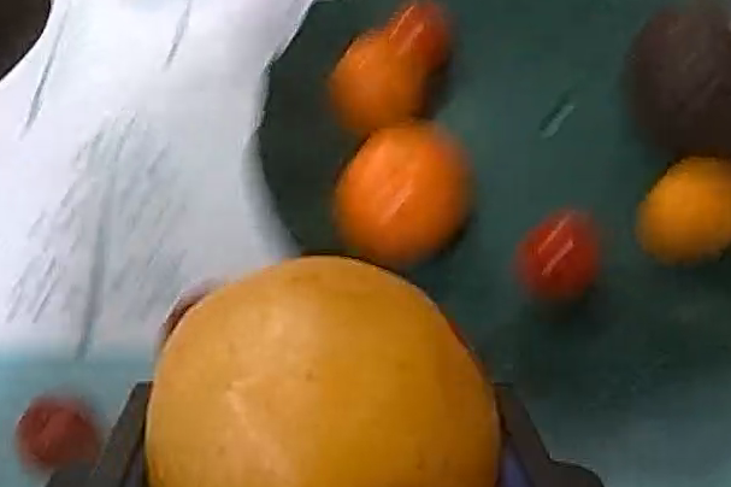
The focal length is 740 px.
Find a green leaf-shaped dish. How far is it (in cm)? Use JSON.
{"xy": [550, 6], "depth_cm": 32.2}
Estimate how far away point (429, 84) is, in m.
0.31
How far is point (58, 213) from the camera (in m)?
0.33
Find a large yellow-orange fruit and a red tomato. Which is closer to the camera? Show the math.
Large yellow-orange fruit: at (323, 435), depth ≈ 8.4 cm
Red tomato: at (558, 262), depth ≈ 23.1 cm
Depths: 8.4 < 23.1
Closer to the camera: large yellow-orange fruit
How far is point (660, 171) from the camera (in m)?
0.26
